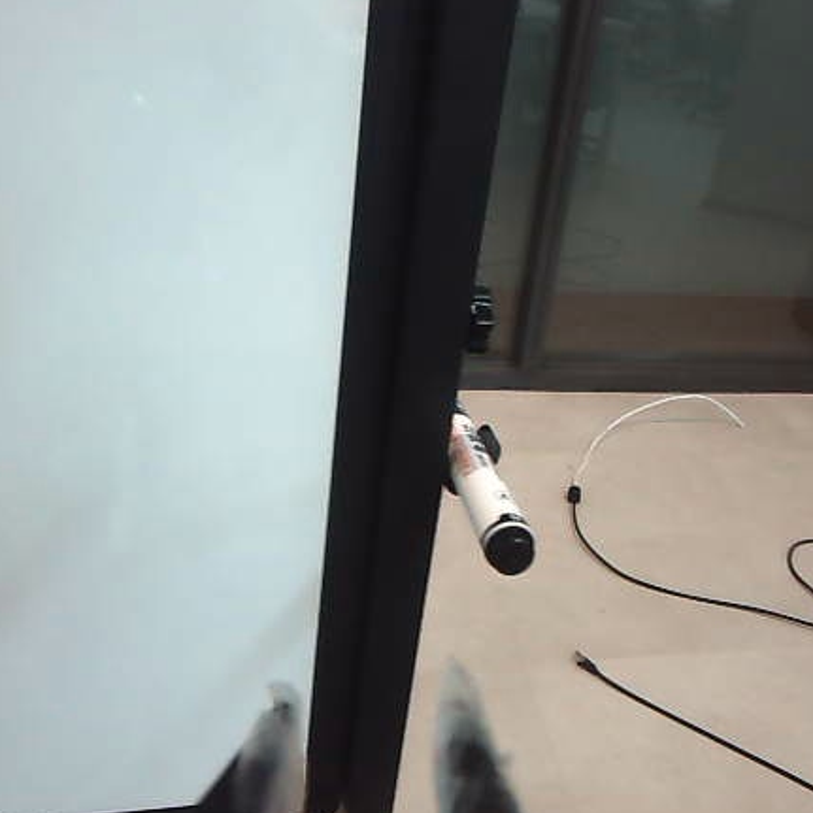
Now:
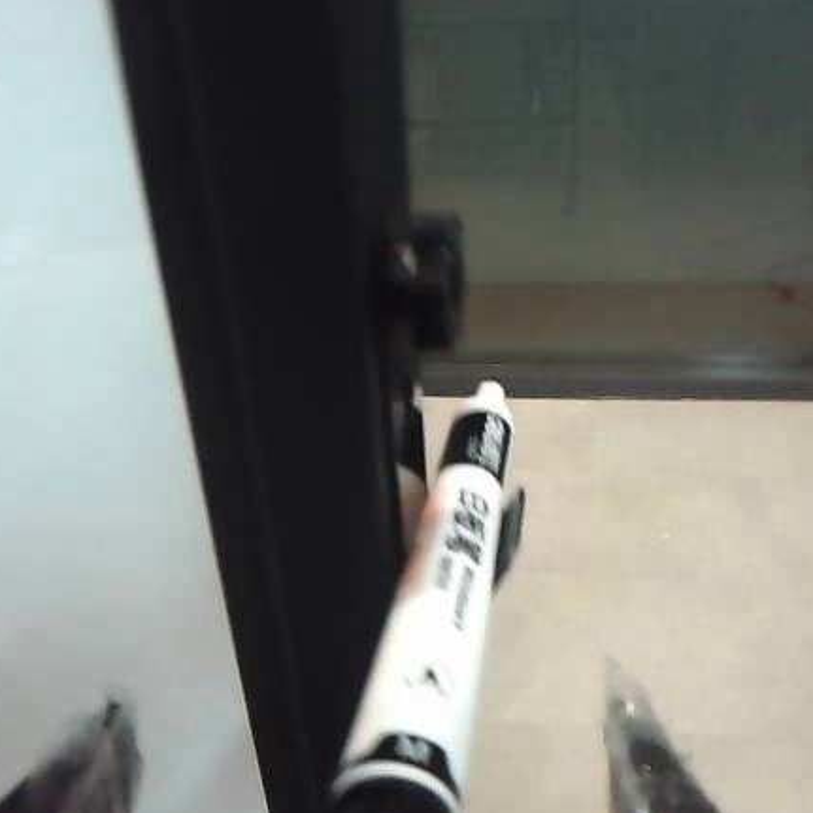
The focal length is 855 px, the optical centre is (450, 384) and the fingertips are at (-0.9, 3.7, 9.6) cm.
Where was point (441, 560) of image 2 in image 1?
[475, 455]
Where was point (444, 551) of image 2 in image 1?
[474, 451]
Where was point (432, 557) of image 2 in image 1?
[471, 454]
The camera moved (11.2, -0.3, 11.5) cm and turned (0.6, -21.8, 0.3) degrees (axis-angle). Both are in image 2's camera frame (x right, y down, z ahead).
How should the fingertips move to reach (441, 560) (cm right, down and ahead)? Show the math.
In image 1: (475, 455)
Lens distortion: small
With the camera's turn undone = (475, 455) rotated by (-0.6, 21.8, -0.3) degrees = (822, 470)
Disparity in x = 822 - 441 = 381 px
Pixels from centre = 822 - 450 = 372 px
Depth = (focal length * move right - pixels from centre * move ahead) / disparity = (855 * 11.2 - 372 * 11.5) / 381 = (9576 - 4278) / 381 = 5298 / 381 = 13.9 cm
Right of the camera = (x - centre x) * depth / focal length = (441 - 450) * 13.9 / 855 = -0.1 cm
Down from the camera = (y - centre y) * depth / focal length = (560 - 384) * 13.9 / 855 = 2.9 cm
Offset = (right, down, depth) - fingertips = (-0.1, 2.9, 13.9) - (-0.9, 3.7, 9.6) = (0.8, -0.8, 4.3) cm
If I closed now, would that point be between the fingertips? no
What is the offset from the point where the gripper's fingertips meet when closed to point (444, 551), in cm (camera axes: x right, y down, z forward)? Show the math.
In image 1: (474, 451)
Lens distortion: small
With the camera's turn undone = (474, 451) rotated by (-0.6, 21.8, -0.3) degrees = (821, 465)
Disparity in x = 821 - 444 = 377 px
Pixels from centre = 821 - 450 = 371 px
Depth = (focal length * move right - pixels from centre * move ahead) / disparity = (855 * 11.2 - 371 * 11.5) / 377 = (9576 - 4266.5) / 377 = 5309.5 / 377 = 14.1 cm
Right of the camera = (x - centre x) * depth / focal length = (444 - 450) * 14.1 / 855 = -0.1 cm
Down from the camera = (y - centre y) * depth / focal length = (551 - 384) * 14.1 / 855 = 2.8 cm
Offset = (right, down, depth) - fingertips = (-0.1, 2.8, 14.1) - (-0.9, 3.7, 9.6) = (0.8, -0.9, 4.5) cm
If I closed now, would that point be between the fingertips? no
